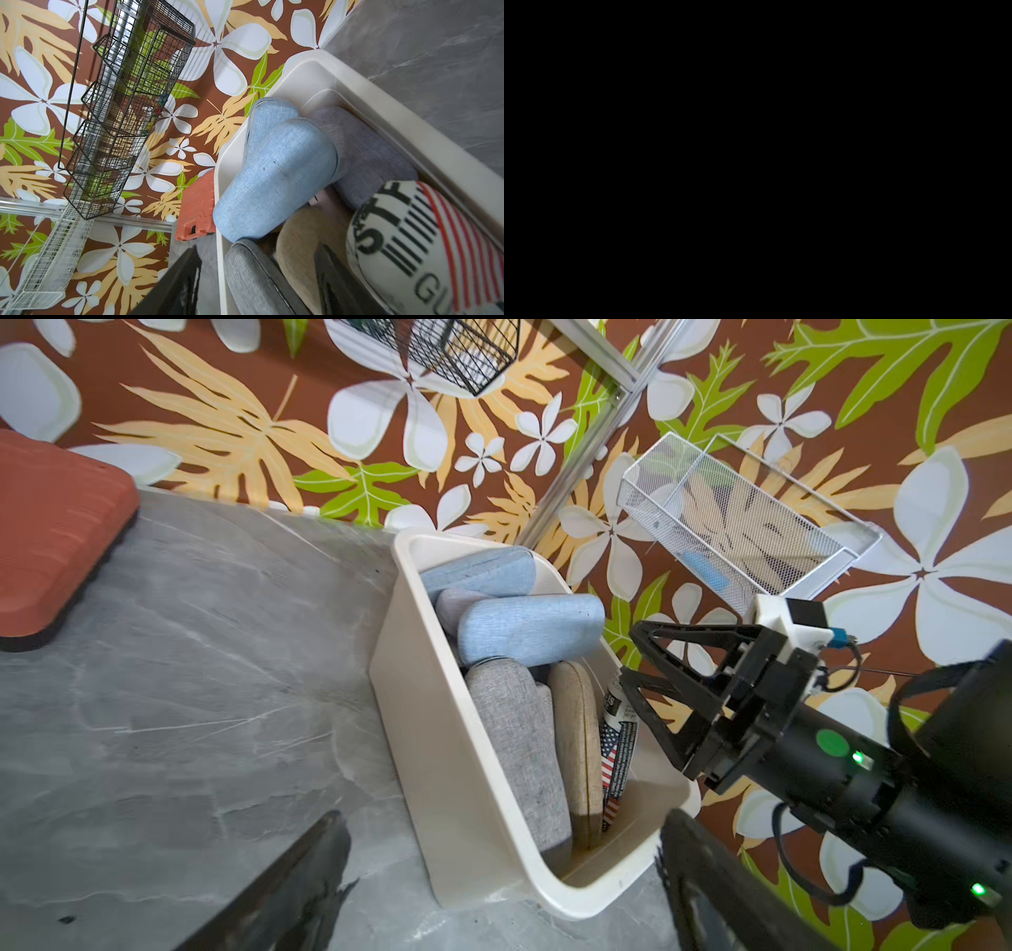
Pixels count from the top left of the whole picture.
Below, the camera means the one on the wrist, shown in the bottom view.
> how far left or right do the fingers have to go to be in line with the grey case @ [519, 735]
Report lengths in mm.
Roughly 12 millimeters to the right.
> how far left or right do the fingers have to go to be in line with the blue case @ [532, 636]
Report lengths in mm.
Roughly 24 millimeters to the right.
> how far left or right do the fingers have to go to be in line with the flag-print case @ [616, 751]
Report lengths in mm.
Roughly 106 millimeters to the right.
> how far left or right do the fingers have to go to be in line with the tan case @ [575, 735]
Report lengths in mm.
Roughly 62 millimeters to the right.
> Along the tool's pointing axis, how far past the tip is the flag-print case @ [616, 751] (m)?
Approx. 0.19 meters.
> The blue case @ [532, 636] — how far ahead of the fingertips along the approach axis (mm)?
206 millimeters.
